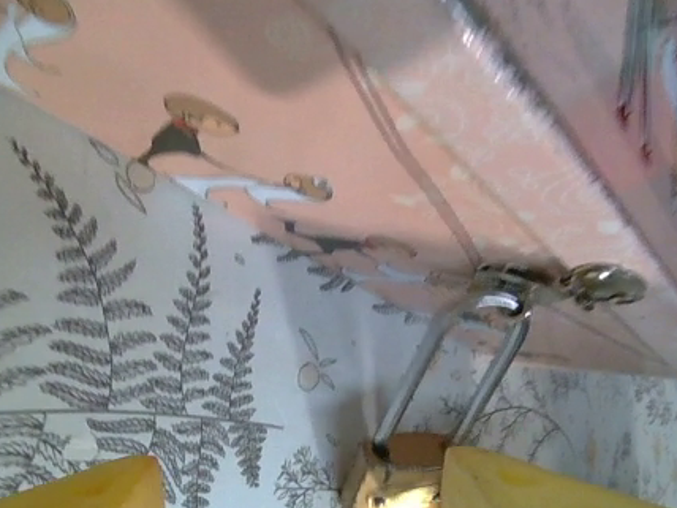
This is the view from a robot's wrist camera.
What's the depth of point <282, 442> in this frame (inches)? 6.4 in.
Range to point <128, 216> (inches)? 5.1 in.
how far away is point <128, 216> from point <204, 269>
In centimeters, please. 2.3 cm.
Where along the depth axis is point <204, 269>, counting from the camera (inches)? 5.7 in.
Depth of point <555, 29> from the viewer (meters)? 0.090 m.
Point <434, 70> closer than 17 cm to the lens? Yes.
